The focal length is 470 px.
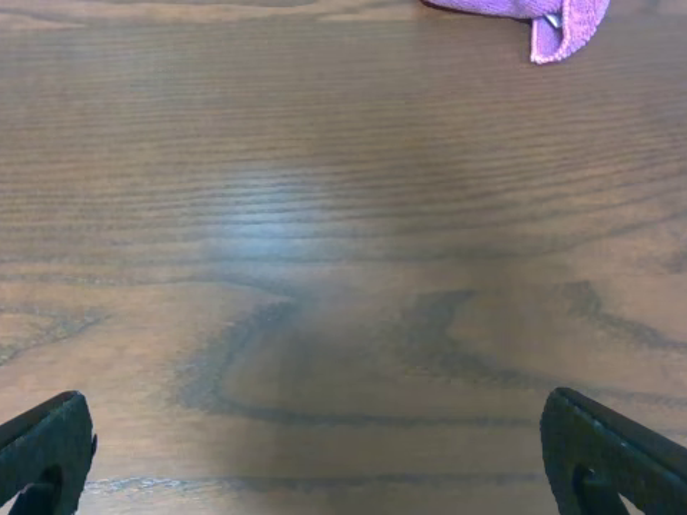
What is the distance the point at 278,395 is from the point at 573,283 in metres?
0.14

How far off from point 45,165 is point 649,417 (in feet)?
0.95

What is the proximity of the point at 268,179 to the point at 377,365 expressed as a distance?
10.2 centimetres

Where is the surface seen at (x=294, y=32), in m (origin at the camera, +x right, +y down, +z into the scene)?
(-0.030, -0.134, 0.273)

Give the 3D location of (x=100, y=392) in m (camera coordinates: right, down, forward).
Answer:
(-0.094, 0.053, 0.174)

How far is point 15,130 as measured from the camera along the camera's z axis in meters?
0.22

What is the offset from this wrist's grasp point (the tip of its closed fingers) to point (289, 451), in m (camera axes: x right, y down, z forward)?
(-0.013, 0.039, 0.079)

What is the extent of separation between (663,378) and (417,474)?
4.53 inches

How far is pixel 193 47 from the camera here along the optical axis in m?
0.26

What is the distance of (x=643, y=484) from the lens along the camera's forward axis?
0.07m

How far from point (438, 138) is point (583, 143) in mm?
79

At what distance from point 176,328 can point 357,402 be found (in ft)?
0.26

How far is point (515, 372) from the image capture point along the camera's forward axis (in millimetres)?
198

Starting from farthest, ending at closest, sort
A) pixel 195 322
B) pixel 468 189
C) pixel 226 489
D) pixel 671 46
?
pixel 671 46, pixel 468 189, pixel 195 322, pixel 226 489

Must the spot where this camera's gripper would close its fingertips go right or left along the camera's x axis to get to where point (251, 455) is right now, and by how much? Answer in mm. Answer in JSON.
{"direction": "left", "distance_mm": 27}

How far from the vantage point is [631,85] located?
0.927 feet

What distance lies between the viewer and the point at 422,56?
27.5 cm

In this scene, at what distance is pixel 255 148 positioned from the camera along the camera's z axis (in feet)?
0.76

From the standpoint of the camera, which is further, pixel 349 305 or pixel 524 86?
pixel 524 86

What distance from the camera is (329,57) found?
266 mm

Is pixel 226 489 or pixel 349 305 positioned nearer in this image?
pixel 226 489

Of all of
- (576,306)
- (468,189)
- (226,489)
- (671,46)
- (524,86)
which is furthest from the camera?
(671,46)

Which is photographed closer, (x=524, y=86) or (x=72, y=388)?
(x=72, y=388)

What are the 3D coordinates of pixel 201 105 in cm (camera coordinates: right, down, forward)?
(-7.6, -8.1, 24.1)

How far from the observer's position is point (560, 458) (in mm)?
89

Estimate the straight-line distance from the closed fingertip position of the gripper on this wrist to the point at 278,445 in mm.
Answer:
89

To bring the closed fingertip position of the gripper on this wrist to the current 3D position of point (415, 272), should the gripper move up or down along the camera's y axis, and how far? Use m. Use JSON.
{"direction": "up", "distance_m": 0.028}
